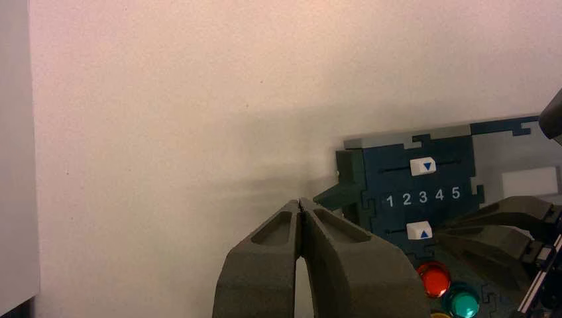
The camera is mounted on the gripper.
**Is there a white table in this image?**
yes

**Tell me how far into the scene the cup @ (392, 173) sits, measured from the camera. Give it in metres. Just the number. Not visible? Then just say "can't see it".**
can't see it

